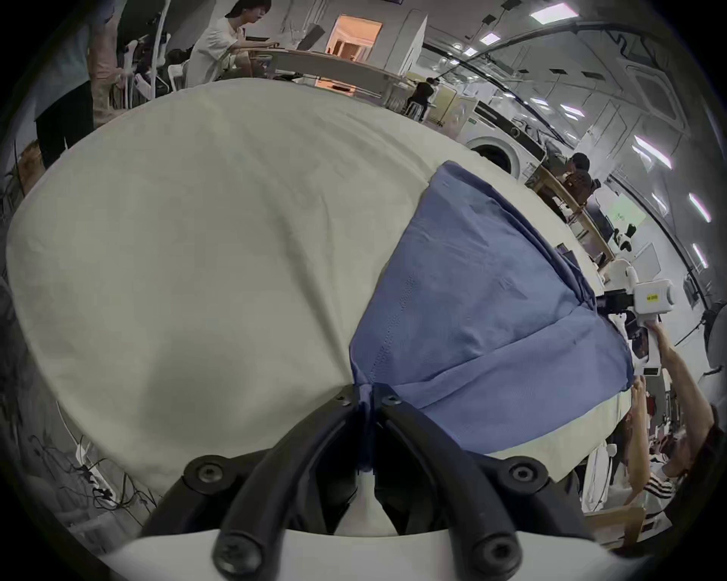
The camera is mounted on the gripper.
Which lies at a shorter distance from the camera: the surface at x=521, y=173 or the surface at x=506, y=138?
the surface at x=506, y=138
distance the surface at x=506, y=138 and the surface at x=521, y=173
28.2 centimeters
